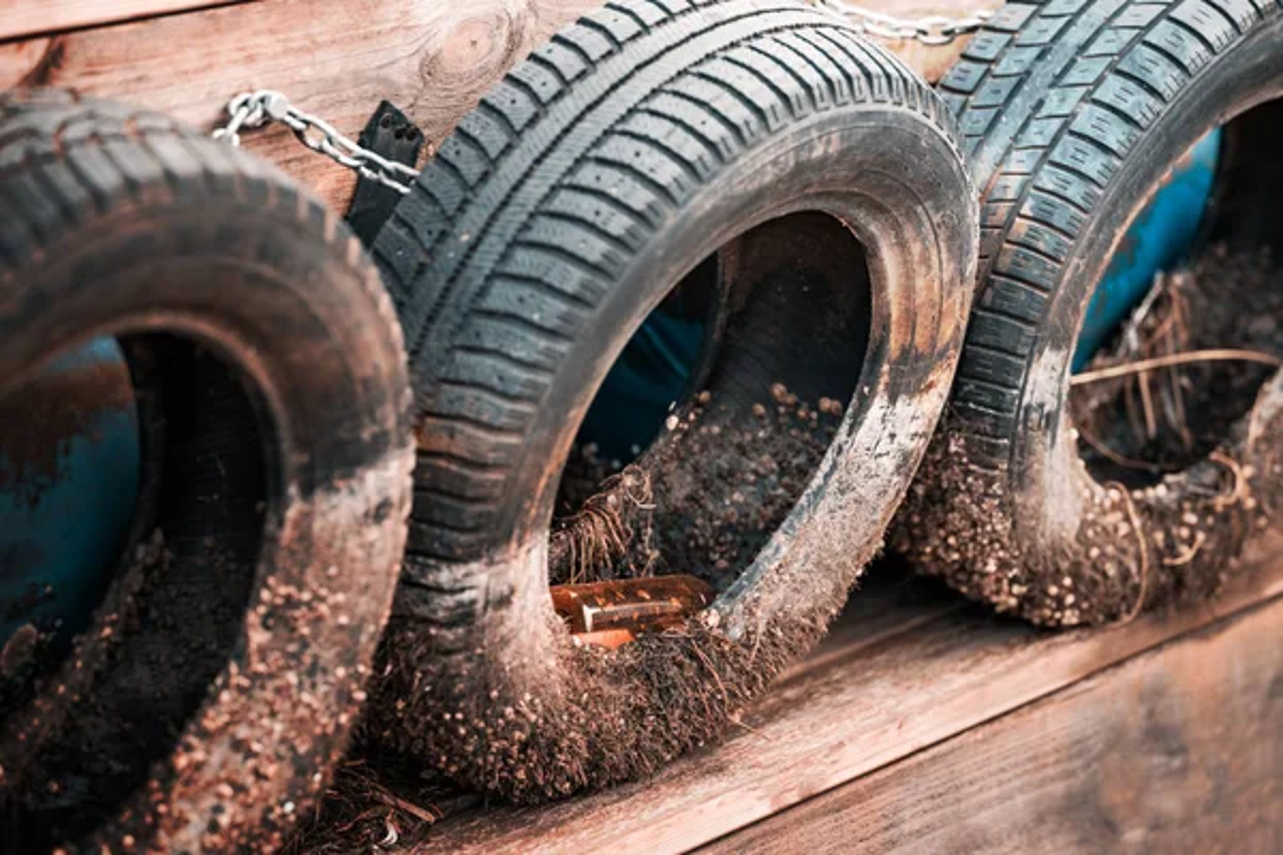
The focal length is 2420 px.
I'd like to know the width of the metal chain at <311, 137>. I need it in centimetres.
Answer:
2.4 cm
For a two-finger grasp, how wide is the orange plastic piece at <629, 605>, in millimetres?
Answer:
52 mm
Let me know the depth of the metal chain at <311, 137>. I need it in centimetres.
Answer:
199.5 cm
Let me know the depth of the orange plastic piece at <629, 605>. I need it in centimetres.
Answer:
217.8 cm
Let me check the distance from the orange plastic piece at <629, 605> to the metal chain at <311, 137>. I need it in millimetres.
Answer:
511 mm
